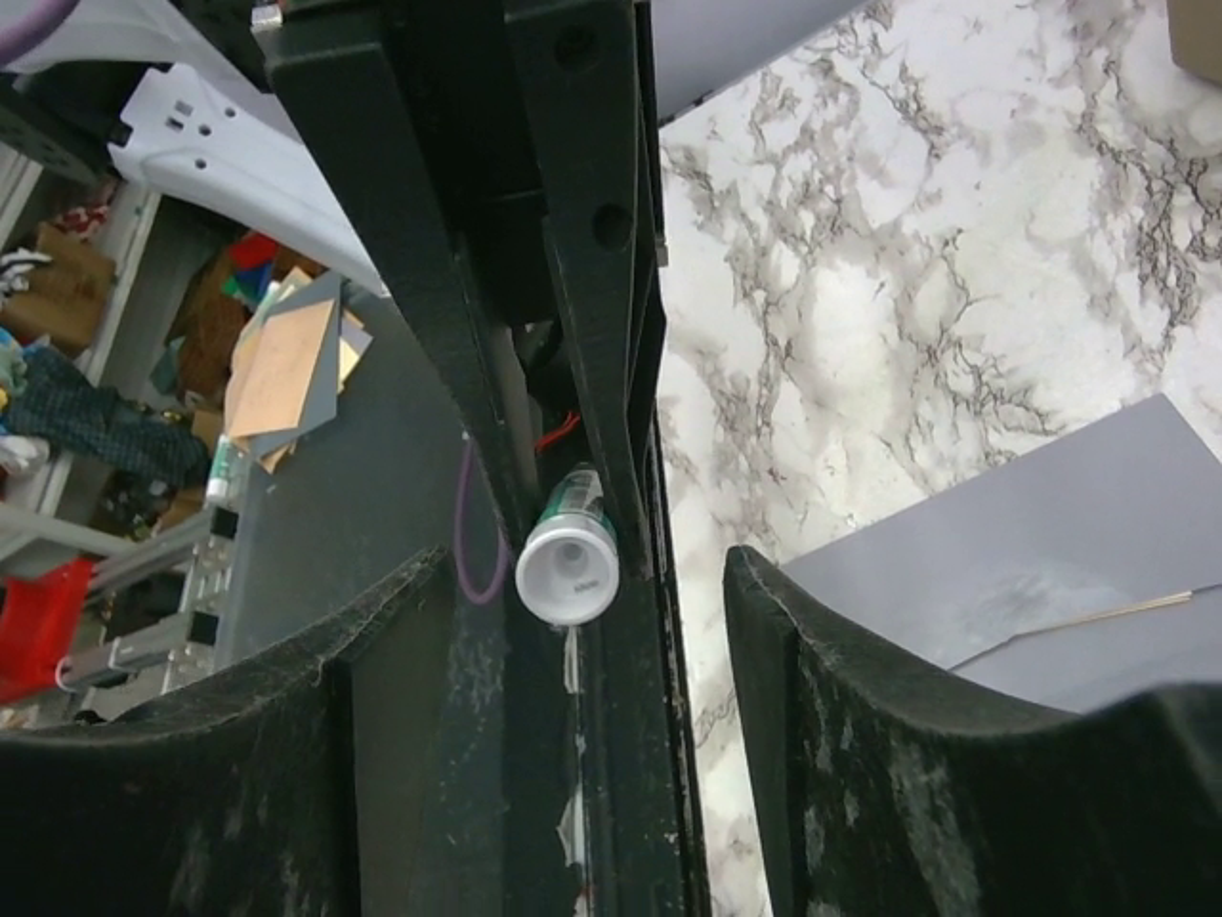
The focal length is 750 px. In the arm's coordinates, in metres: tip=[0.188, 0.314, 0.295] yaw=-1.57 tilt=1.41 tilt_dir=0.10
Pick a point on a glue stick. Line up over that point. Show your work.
Glue stick: at (566, 574)
Where the gripper would land: (599, 568)
Error right in the picture ≈ -0.007 m
Error up in the picture ≈ -0.001 m
Picture right, in the arm's axes = (cos(yaw), sin(yaw)) = (cos(-1.57), sin(-1.57)) = (0.001, -1.000)
Picture up, in the arm's axes = (-sin(yaw), cos(yaw)) = (1.000, 0.001)
Move = error right · picture right + error up · picture up = -0.007 · (0.001, -1.000) + (-0.001) · (1.000, 0.001) = (-0.001, 0.007) m
New position = tip + move = (0.188, 0.314) + (-0.001, 0.007) = (0.187, 0.321) m
Distance to move = √((-0.001)² + 0.007²) = 0.007 m
Lined up already (within 0.02 m)? 0.007 < 0.02, so yes
